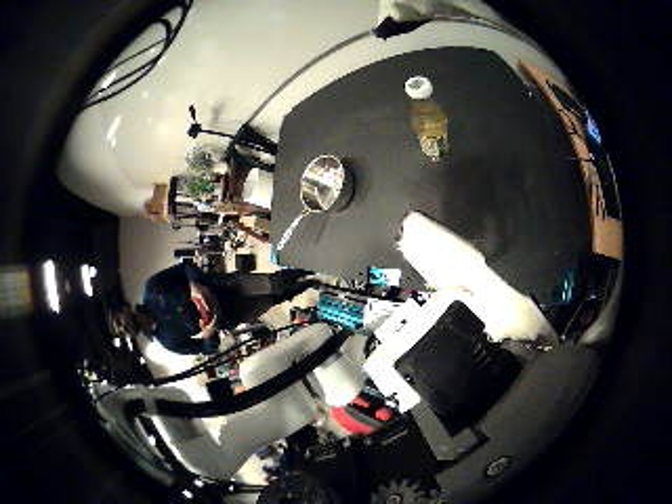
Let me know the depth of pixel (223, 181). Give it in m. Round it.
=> About 1.18 m from the camera.
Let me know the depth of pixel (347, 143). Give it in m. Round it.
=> About 0.51 m from the camera.
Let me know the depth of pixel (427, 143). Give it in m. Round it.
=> About 0.28 m from the camera.
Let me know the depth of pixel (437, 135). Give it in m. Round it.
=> About 0.24 m from the camera.
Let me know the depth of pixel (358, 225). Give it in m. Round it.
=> About 0.48 m from the camera.
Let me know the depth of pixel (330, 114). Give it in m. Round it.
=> About 0.56 m from the camera.
